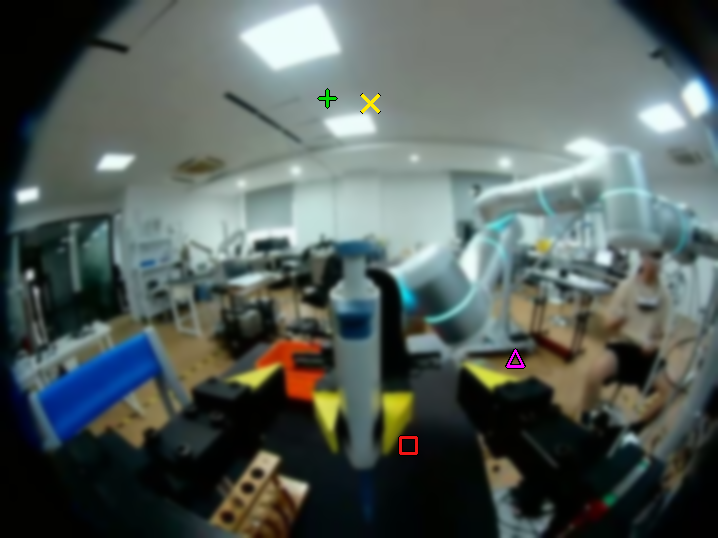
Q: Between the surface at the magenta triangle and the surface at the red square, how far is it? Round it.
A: ~200 centimetres
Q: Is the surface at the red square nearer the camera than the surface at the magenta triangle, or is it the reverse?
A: the surface at the red square
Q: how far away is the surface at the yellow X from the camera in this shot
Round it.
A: ~212 centimetres
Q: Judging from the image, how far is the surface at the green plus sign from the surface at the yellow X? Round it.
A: ~50 centimetres
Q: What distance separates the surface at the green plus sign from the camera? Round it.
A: ~193 centimetres
